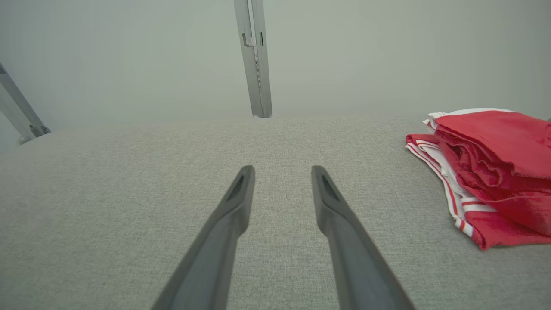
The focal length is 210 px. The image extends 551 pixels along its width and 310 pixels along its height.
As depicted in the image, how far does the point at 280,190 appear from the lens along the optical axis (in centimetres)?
26.7

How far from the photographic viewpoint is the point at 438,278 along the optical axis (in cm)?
17.7

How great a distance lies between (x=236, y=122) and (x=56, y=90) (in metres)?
0.893

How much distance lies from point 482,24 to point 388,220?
0.687m

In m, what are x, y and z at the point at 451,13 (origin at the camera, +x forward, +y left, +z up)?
(0.540, -0.470, 0.370)

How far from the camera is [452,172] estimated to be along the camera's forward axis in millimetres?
251

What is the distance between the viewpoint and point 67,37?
2.276 ft

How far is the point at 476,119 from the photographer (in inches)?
10.38

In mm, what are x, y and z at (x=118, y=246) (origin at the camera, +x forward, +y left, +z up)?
(221, 165, -100)

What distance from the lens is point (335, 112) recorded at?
28.98 inches

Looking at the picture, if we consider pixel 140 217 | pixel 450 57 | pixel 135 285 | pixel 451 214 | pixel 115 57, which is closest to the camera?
pixel 135 285

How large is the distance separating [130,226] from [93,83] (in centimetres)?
83.0

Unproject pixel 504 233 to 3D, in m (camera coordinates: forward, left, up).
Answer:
(0.190, -0.219, -0.076)

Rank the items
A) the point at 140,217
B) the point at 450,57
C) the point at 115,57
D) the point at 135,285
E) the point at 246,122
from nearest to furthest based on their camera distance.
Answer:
the point at 135,285 < the point at 140,217 < the point at 246,122 < the point at 450,57 < the point at 115,57

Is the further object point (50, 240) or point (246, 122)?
point (246, 122)

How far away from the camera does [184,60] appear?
696 mm

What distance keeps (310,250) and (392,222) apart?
0.094 meters

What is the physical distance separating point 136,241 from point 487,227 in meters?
0.355

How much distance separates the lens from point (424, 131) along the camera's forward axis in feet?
1.212

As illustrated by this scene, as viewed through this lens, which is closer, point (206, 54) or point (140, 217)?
point (140, 217)

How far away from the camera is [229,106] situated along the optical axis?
77.3 cm

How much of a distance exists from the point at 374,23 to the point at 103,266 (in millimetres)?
747

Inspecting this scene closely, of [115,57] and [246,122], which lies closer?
[246,122]
